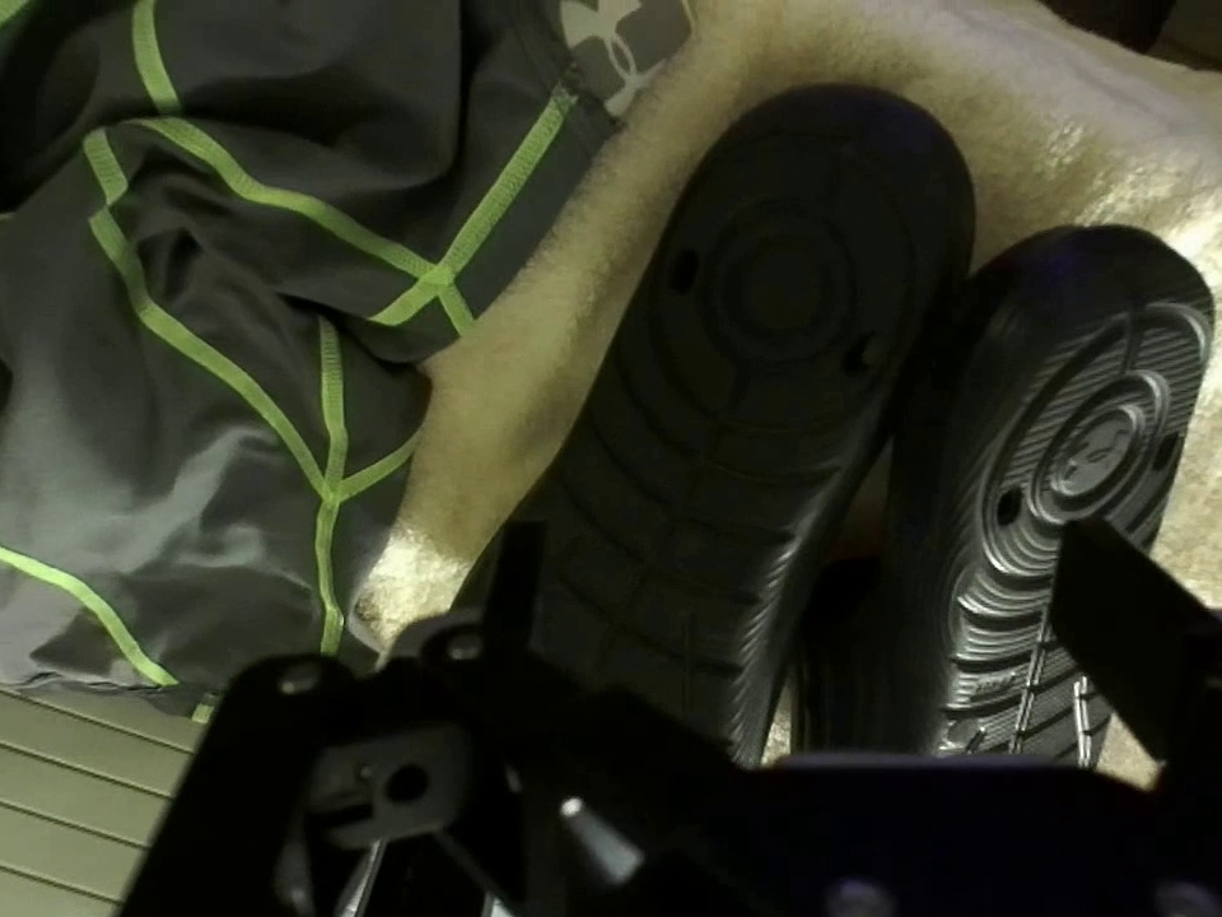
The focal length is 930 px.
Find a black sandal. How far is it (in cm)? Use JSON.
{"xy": [754, 383], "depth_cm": 24.6}
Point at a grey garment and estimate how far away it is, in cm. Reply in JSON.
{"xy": [232, 434], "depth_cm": 30.8}
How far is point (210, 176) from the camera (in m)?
0.257
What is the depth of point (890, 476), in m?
0.251
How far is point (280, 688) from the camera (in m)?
0.104
